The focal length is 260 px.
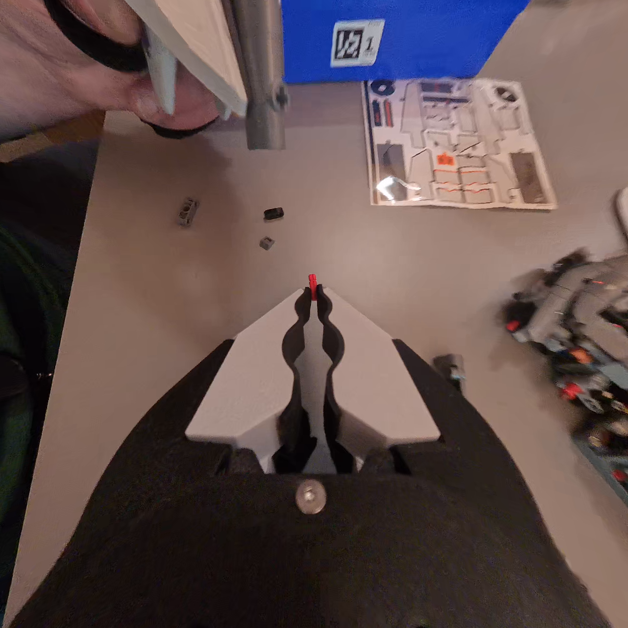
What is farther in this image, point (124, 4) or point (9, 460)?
point (9, 460)

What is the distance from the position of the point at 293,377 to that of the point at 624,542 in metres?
0.248

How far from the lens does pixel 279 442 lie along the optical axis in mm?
72

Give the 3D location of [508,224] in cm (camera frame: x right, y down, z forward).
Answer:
(16.4, -7.5, 22.2)

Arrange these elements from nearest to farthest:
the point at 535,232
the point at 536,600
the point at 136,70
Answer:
1. the point at 536,600
2. the point at 136,70
3. the point at 535,232

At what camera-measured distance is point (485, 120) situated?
0.821 ft

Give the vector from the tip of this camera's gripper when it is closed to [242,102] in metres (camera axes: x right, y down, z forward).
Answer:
(-0.021, -0.045, -0.078)

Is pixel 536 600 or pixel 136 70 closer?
pixel 536 600

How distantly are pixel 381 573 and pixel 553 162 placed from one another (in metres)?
0.341

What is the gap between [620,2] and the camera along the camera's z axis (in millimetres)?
311

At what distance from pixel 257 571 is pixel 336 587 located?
0.48 inches

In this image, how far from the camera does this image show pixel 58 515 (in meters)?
0.150

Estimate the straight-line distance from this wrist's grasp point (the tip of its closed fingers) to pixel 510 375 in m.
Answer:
0.156

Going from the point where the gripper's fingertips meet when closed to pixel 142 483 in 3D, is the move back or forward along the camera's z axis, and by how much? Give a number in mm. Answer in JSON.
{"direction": "back", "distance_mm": 98}

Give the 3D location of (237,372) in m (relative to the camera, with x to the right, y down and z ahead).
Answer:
(-0.023, 0.018, 0.081)

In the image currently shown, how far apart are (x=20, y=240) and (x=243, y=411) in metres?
0.305

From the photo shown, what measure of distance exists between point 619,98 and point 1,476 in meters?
0.591

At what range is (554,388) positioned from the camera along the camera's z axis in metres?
0.187

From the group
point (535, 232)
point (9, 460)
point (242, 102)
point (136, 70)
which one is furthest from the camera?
point (535, 232)

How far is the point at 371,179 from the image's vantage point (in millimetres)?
224

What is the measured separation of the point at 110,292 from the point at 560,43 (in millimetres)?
507

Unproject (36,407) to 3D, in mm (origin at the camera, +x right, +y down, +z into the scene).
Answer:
(-177, 59, 168)

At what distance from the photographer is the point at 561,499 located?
0.168 meters

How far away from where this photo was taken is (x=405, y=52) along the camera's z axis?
23.2cm

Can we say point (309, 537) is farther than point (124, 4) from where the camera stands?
No

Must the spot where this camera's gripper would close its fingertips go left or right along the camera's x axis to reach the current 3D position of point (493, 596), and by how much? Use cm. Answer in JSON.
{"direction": "right", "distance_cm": 2.6}

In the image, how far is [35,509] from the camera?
15.0cm
